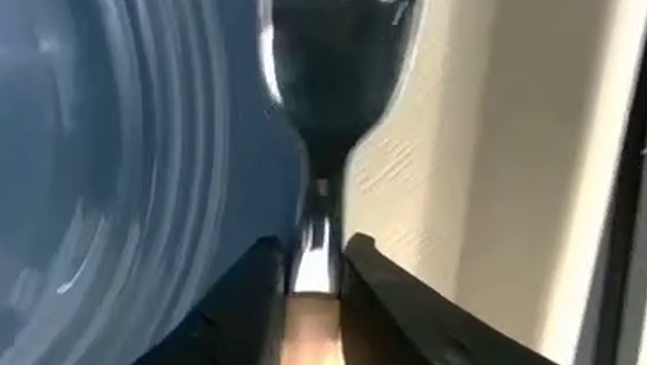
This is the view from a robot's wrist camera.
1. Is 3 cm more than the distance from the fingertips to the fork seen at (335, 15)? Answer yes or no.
no
